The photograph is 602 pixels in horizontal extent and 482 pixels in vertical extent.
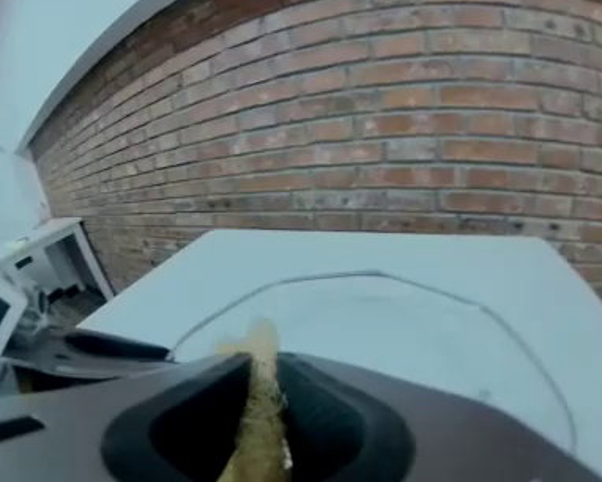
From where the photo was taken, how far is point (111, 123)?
727 mm

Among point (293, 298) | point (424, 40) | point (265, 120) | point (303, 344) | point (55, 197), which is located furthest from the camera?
point (55, 197)

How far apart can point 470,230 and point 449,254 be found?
20.2cm

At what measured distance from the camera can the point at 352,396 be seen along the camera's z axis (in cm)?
7.0

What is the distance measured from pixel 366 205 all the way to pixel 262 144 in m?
0.314

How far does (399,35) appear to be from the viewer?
1.290ft

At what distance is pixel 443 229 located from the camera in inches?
21.71

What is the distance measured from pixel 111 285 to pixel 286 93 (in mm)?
1725

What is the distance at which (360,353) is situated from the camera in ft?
0.832

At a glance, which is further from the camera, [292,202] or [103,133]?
[103,133]

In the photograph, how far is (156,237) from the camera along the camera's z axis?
0.922 m

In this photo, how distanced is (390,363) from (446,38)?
0.595 meters

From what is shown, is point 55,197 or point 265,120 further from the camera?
point 55,197

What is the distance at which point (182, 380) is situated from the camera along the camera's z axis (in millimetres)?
71

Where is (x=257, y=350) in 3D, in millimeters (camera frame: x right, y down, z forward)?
(-21, 56, 114)

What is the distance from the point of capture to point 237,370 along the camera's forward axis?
3.68 inches

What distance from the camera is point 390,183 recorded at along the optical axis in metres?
0.547

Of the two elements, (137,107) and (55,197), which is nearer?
(137,107)

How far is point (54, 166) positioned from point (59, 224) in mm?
401

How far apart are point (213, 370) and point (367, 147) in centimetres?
55.0

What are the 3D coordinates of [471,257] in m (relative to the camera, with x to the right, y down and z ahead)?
(0.301, 0.030, 0.381)

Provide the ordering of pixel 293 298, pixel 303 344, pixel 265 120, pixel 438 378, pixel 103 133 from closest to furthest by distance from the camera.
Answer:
pixel 438 378 < pixel 303 344 < pixel 293 298 < pixel 265 120 < pixel 103 133

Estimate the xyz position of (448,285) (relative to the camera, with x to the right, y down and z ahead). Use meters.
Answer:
(0.219, 0.067, 0.330)
